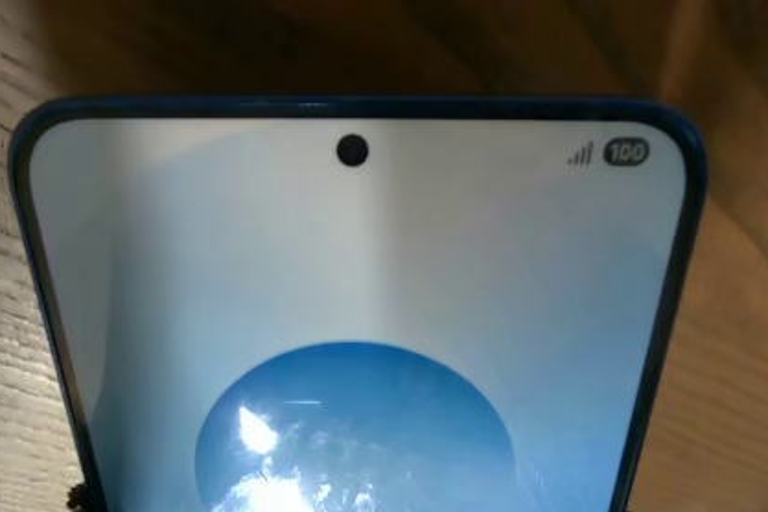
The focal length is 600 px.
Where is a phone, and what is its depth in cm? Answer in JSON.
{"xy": [360, 279], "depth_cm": 6.7}
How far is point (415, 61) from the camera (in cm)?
8.3
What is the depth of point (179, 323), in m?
0.070
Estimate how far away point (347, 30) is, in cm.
7.8
